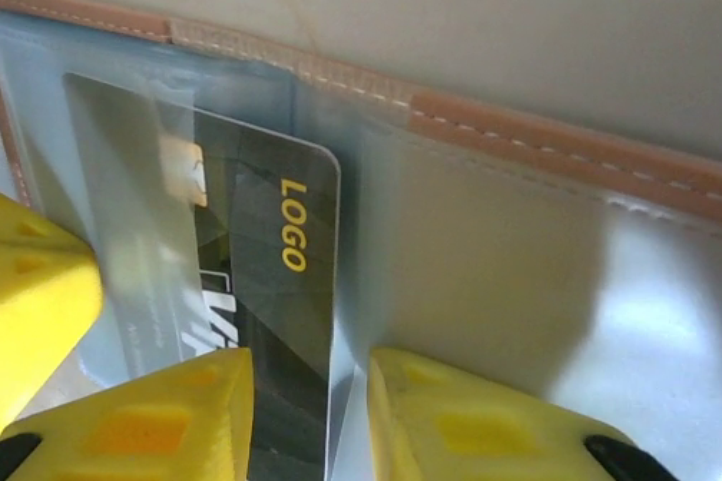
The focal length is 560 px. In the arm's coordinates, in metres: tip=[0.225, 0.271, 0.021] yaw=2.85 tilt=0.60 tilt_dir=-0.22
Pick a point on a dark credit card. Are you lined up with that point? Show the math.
Dark credit card: pixel (277, 289)
Where the gripper would land, going straight down: (311, 375)
Offset right in the picture ≈ -0.006 m
Offset up in the picture ≈ 0.017 m
Picture right, in the arm's axes = (cos(yaw), sin(yaw)) = (cos(2.85), sin(2.85)) = (-0.958, 0.287)
Picture up, in the arm's axes = (-sin(yaw), cos(yaw)) = (-0.287, -0.958)
Move = offset right * picture right + offset up * picture up = -0.006 * (-0.958, 0.287) + 0.017 * (-0.287, -0.958) = (0.001, -0.018) m
New position = tip + move = (0.225, 0.271) + (0.001, -0.018) = (0.226, 0.253) m
Distance to move = sqrt(0.001^2 + (-0.018)^2) = 0.018 m
Lined up (within 0.02 m)? 0.018 < 0.02, so yes
